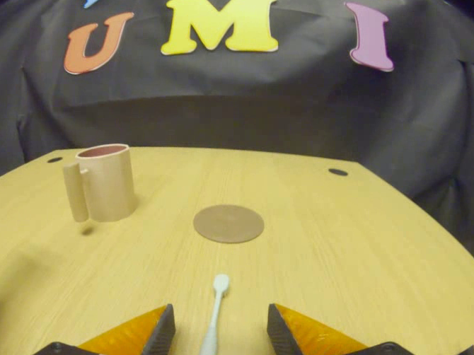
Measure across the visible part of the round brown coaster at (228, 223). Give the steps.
Physical span ≈ 9.4 cm
Edges: (193, 223), (264, 223)
Span in pixels = 264 - 193 = 71 px
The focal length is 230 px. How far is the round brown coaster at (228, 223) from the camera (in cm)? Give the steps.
Depth = focal length × physical span / span in pixels = 230 × 9.4 / 71 = 30.5 cm
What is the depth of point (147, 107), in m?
0.613
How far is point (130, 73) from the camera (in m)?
0.561
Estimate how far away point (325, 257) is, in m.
0.241
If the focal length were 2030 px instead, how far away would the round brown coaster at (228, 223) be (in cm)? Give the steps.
Depth = focal length × physical span / span in pixels = 2030 × 9.4 / 71 = 268.8 cm
